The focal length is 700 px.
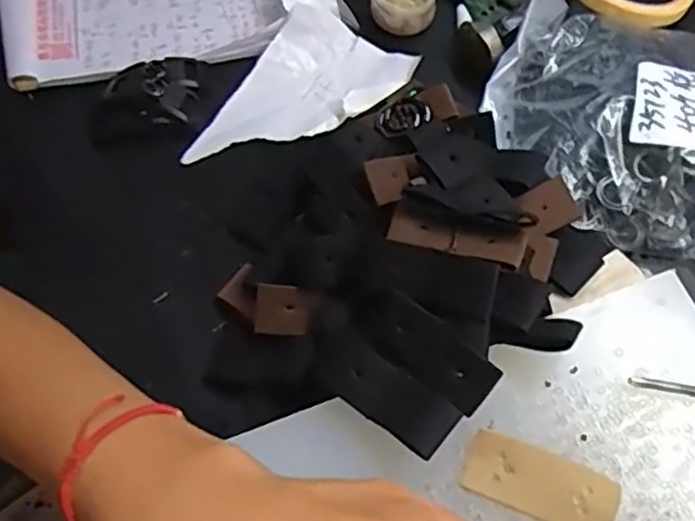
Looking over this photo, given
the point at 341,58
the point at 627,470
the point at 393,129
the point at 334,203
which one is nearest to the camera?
the point at 627,470

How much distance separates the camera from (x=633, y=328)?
324mm

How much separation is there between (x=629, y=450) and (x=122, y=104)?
1.123 feet

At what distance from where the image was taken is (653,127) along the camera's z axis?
14.80 inches

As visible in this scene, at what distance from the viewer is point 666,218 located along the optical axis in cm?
38.2

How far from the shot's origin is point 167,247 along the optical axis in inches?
16.29

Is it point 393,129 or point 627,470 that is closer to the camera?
point 627,470

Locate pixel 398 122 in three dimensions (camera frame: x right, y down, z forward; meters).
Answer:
(0.031, -0.083, 0.417)

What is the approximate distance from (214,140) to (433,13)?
0.168 m

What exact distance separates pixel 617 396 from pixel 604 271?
73 millimetres

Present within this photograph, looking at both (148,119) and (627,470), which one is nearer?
(627,470)

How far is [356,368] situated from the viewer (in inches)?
12.29

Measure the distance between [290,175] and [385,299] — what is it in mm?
118

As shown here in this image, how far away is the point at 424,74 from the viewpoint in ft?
1.456

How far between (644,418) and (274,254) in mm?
202

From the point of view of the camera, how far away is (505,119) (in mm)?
414

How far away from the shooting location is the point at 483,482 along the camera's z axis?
297mm

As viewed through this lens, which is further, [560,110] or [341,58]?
[341,58]

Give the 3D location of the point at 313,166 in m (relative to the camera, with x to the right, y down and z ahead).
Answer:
(-0.019, -0.054, 0.403)

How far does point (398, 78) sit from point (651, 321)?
217 millimetres

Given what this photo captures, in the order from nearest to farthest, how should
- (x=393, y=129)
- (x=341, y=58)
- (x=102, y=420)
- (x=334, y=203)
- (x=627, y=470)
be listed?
(x=102, y=420), (x=627, y=470), (x=334, y=203), (x=393, y=129), (x=341, y=58)

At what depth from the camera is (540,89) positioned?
419 mm

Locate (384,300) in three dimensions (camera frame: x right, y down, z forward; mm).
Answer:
(17, 18, 320)
